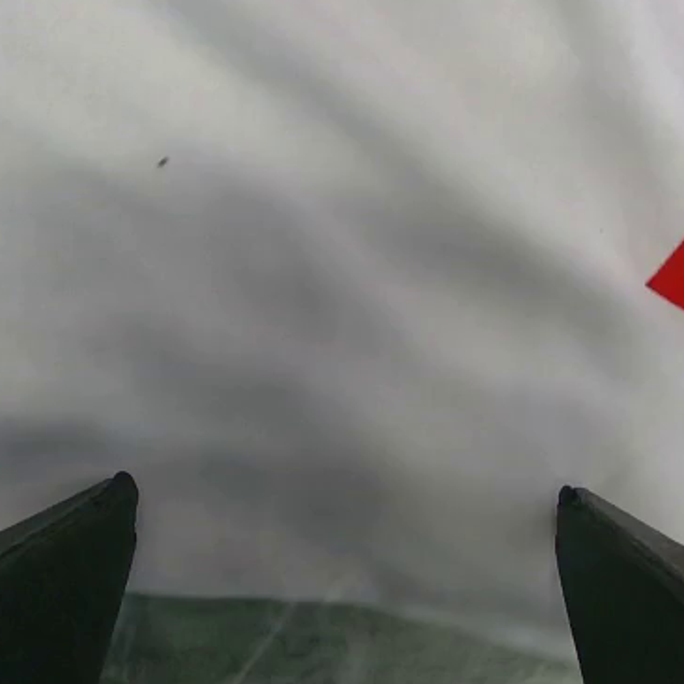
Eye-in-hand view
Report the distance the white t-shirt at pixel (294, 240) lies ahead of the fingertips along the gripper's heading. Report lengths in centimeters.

4.0 cm

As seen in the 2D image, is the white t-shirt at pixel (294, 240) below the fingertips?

no

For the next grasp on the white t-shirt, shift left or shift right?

left

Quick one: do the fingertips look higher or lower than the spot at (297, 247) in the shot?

lower

